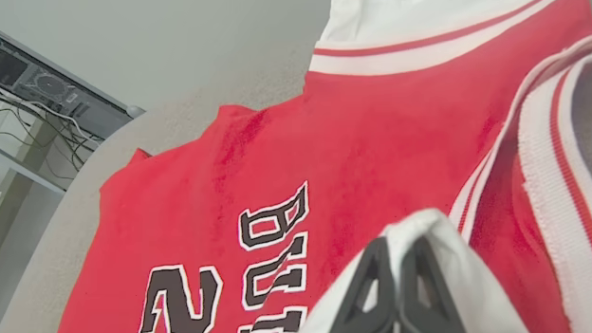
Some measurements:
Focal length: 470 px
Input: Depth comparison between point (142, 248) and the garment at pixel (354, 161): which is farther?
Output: point (142, 248)
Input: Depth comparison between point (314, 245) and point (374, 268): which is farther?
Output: point (314, 245)
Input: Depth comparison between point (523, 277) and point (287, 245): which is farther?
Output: point (287, 245)
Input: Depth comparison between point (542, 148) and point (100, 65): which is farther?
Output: point (100, 65)
